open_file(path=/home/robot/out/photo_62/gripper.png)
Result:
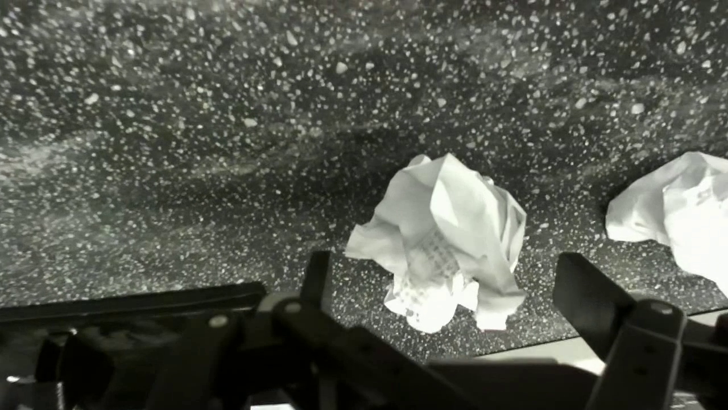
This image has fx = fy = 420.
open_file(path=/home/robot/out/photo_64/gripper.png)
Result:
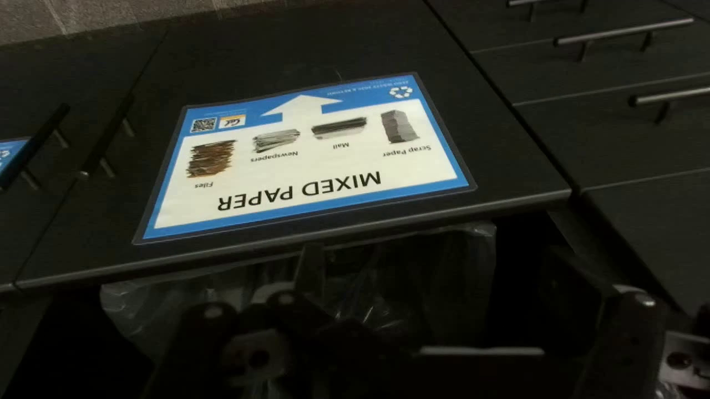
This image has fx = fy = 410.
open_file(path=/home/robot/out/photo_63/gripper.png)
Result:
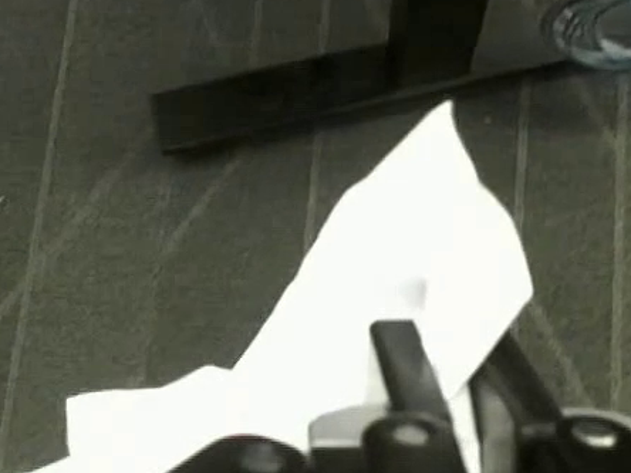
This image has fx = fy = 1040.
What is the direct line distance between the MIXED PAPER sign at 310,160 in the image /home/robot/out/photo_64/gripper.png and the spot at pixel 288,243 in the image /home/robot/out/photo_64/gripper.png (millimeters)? The spot at pixel 288,243 in the image /home/robot/out/photo_64/gripper.png lies at a distance from the MIXED PAPER sign at 310,160 in the image /home/robot/out/photo_64/gripper.png of about 100 mm.
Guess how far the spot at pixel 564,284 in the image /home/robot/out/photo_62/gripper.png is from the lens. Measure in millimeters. From the lens, the spot at pixel 564,284 in the image /home/robot/out/photo_62/gripper.png is about 152 mm away.
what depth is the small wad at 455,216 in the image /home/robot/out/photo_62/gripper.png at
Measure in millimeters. The camera is separated from the small wad at 455,216 in the image /home/robot/out/photo_62/gripper.png by 153 mm.
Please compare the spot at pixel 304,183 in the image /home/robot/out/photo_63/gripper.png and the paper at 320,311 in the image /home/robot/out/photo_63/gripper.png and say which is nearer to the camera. When the spot at pixel 304,183 in the image /home/robot/out/photo_63/gripper.png and the paper at 320,311 in the image /home/robot/out/photo_63/gripper.png are compared by distance to the camera, the closer is the paper at 320,311 in the image /home/robot/out/photo_63/gripper.png.
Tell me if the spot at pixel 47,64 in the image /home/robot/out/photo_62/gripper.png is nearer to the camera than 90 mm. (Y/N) N.
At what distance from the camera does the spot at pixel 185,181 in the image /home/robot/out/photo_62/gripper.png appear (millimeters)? From where the picture was taken, the spot at pixel 185,181 in the image /home/robot/out/photo_62/gripper.png is about 202 mm away.
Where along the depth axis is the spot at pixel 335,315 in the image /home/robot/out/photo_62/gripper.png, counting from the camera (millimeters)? In camera coordinates, the spot at pixel 335,315 in the image /home/robot/out/photo_62/gripper.png has a depth of 285 mm.
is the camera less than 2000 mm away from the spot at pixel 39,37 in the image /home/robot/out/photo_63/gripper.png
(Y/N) Y.
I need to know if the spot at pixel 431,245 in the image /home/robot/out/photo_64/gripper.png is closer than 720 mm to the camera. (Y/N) Y.
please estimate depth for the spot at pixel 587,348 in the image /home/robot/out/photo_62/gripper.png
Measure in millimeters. Looking through the camera, the spot at pixel 587,348 in the image /home/robot/out/photo_62/gripper.png is about 295 mm away.
